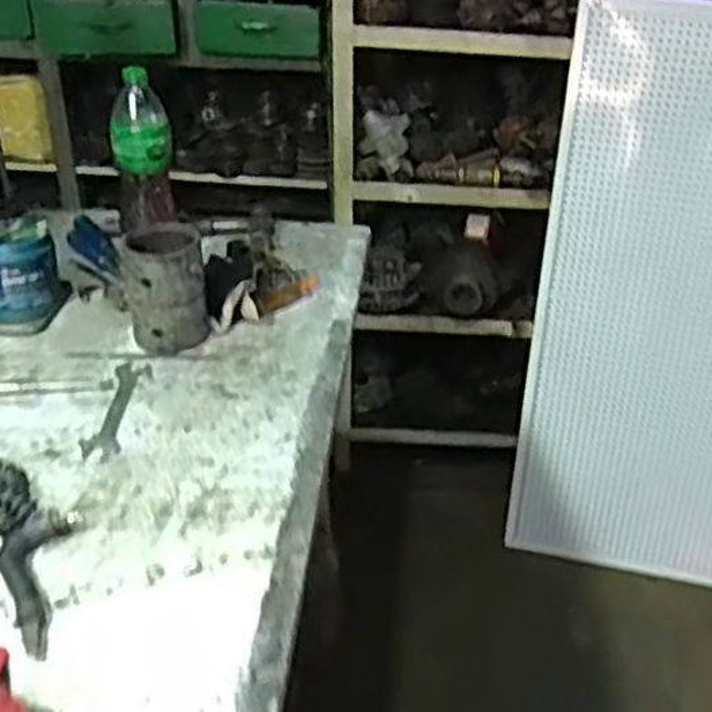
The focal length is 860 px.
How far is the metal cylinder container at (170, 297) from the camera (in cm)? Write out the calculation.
Edge pixels: (157, 224), (170, 355)
True size parallel to the image plane ≈ 15.9 cm
Size in the image = √((170 − 157)² + (355 − 224)²) = 132 px
Distance from the camera = focal length × true size ÷ size in the image = 860 × 15.9 ÷ 132 = 103.6 cm
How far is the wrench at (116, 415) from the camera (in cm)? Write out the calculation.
Edge pixels: (134, 361), (88, 458)
True size parallel to the image plane ≈ 11.7 cm
Size in the image = √((134 − 88)² + (458 − 361)²) = 107 px
Distance from the camera = focal length × true size ÷ size in the image = 860 × 11.7 ÷ 107 = 94.0 cm
